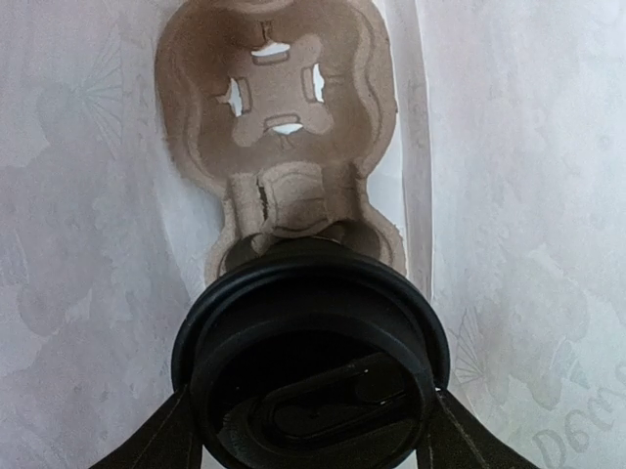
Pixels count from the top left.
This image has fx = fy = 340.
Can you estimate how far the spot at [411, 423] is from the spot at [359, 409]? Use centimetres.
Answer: 1.6 centimetres
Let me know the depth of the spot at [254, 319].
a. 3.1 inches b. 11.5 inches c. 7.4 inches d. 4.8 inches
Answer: a
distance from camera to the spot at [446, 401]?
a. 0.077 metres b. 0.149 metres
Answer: a
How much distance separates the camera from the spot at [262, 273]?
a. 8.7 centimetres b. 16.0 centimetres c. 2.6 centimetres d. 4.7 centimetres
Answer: a
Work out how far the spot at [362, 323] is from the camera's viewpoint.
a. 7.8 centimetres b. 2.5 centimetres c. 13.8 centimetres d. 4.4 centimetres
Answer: a
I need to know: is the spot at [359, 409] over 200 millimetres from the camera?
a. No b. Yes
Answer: a
